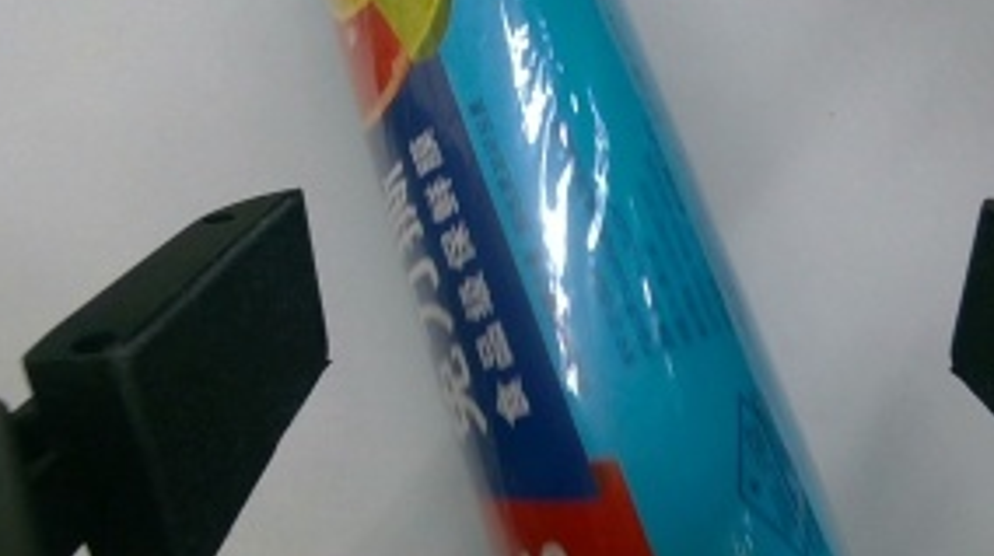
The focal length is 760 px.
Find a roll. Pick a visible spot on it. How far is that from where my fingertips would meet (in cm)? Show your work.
Where the fingertips would meet: pixel (621, 219), depth ≈ 10.8 cm
Roll: pixel (600, 267), depth ≈ 11.8 cm
Ahead = object depth - fingertip depth = 11.8 - 10.8 = 1.0 cm
Right of the fingertips ≈ -0.3 cm
Down from the fingertips ≈ 0.7 cm
Straight-line distance = sqrt(ahead^2 + right^2 + down^2) = sqrt(1.0^2 + (-0.3)^2 + 0.7^2) = 1.3 cm
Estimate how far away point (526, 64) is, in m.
0.126
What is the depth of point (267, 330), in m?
0.084
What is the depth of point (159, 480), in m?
0.066
